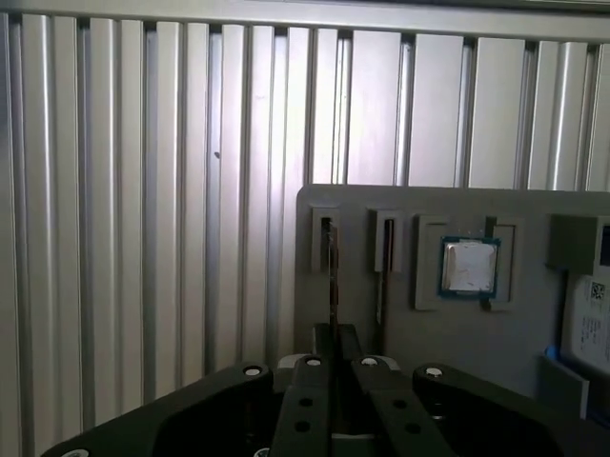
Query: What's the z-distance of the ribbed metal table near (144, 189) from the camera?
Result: It's roughly 9.2 inches from the lens.
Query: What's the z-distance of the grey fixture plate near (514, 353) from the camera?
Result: It's roughly 9.4 inches from the lens.
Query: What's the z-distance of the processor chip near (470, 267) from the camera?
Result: It's roughly 8.8 inches from the lens.
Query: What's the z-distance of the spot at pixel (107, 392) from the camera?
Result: It's roughly 9.6 inches from the lens.
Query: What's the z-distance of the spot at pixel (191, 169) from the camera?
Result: It's roughly 9.2 inches from the lens.
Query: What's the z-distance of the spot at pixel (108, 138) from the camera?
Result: It's roughly 9.1 inches from the lens.
